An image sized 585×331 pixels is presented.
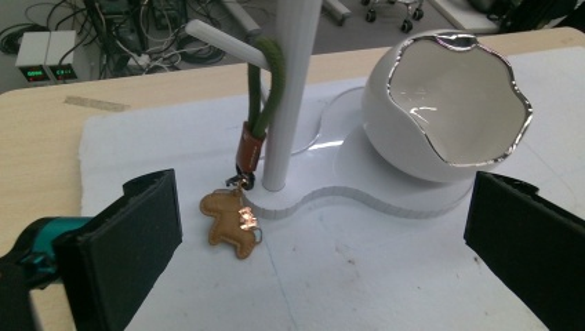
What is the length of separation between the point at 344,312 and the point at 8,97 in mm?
400

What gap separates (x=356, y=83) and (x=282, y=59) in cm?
24.6

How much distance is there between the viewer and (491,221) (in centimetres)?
8.3

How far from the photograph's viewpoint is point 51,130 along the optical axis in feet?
0.99

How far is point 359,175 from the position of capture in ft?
0.91

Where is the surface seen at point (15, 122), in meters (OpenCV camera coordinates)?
(-0.281, -0.044, 0.301)

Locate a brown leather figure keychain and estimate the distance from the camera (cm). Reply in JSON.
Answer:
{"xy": [229, 222], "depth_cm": 23.6}

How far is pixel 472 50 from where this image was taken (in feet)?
0.87

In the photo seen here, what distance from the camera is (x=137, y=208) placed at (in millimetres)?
64

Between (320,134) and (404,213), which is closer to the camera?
(404,213)

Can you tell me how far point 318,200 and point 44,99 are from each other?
0.31 meters

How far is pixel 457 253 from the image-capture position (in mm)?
260

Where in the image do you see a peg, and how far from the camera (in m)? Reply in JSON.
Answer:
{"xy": [222, 42], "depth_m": 0.132}

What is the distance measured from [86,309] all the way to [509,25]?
5.506ft

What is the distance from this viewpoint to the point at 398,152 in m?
0.24

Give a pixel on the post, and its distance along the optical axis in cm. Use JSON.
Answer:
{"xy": [294, 83], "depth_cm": 16.6}

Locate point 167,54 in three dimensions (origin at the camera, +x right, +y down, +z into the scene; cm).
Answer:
(-56.8, -50.3, 135.2)

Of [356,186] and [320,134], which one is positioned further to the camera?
[320,134]

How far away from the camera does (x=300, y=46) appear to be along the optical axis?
14.8 centimetres

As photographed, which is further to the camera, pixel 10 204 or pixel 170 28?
pixel 170 28
